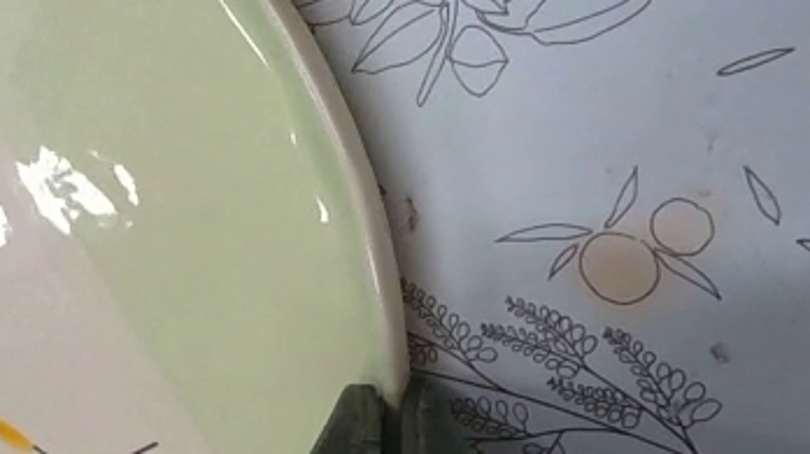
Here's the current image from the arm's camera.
<question>For alignment with the plate located at [17, 182], is a rightward move of the end effector required?</question>
<answer>No</answer>
<question>Tell me whether the jaws would still fall short of the plate located at [17, 182] once pushed 0.8 in along their axis.</question>
<answer>Yes</answer>
